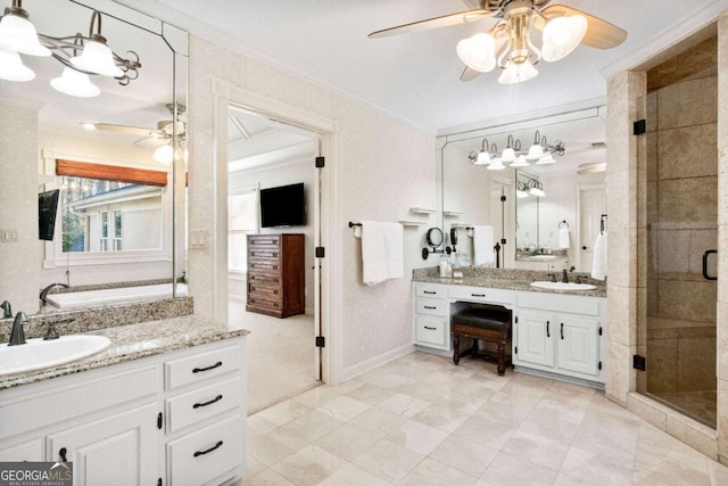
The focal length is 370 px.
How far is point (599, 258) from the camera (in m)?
3.016
